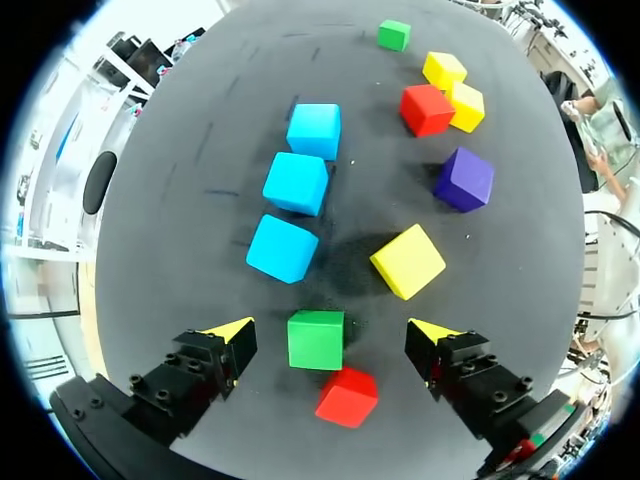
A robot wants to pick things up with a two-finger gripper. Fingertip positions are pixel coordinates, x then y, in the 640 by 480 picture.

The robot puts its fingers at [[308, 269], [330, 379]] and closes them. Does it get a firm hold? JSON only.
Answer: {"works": false, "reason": "blocked"}

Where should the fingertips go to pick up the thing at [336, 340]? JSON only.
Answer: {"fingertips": [[280, 331], [360, 335]]}

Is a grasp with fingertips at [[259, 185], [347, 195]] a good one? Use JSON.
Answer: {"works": true}

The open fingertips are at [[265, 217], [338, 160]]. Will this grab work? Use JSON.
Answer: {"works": false, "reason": "blocked"}

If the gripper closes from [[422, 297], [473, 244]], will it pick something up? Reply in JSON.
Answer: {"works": false, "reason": "slips"}

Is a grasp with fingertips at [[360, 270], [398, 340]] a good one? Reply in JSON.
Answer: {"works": false, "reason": "finger_hits_object"}

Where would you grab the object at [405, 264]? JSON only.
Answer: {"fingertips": [[368, 287], [432, 236]]}

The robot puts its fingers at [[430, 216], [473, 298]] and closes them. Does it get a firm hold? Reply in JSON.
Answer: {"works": false, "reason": "misses"}

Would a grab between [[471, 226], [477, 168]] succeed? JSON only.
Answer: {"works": true}

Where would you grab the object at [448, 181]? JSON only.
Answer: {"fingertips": [[429, 150], [482, 223]]}

